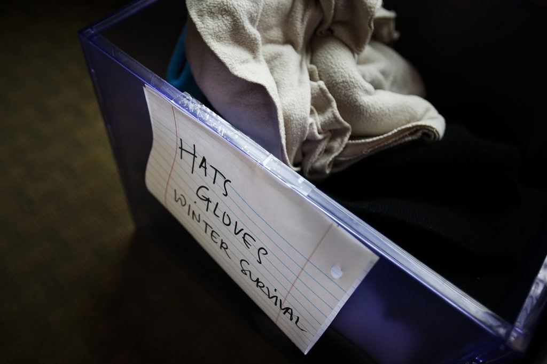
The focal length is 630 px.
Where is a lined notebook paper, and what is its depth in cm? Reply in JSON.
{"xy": [254, 224], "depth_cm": 43.4}
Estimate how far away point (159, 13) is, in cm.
50.8
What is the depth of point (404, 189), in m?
0.481
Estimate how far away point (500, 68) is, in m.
0.583
